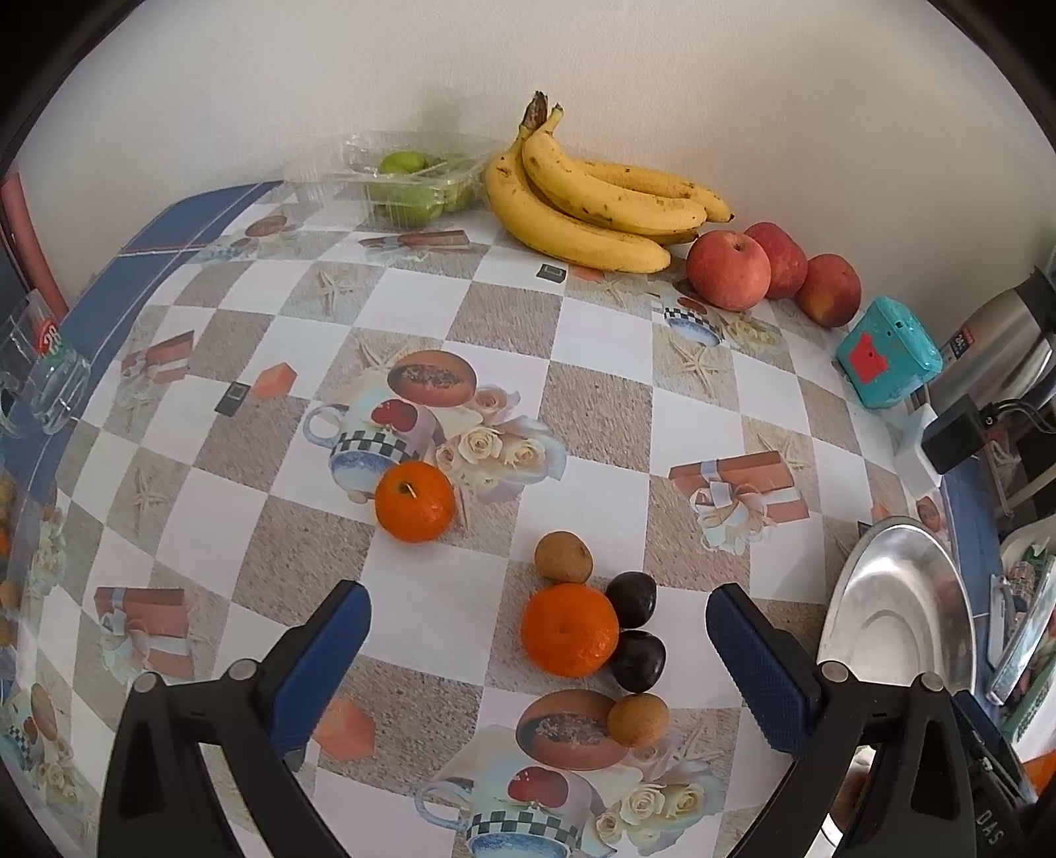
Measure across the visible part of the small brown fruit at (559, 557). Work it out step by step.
Physical size ≈ 2.5 cm
Opposite edges: (534, 557), (591, 557)
Size in the image = 591 − 534 = 57 px
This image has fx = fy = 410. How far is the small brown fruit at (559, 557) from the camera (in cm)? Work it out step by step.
Depth = focal length × physical size / size in the image = 410 × 2.5 / 57 = 18.0 cm
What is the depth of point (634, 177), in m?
0.281
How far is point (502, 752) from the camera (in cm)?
14.8
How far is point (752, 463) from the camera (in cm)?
23.6
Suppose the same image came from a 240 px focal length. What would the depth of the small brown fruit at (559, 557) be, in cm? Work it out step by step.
Depth = focal length × physical size / size in the image = 240 × 2.5 / 57 = 10.5 cm
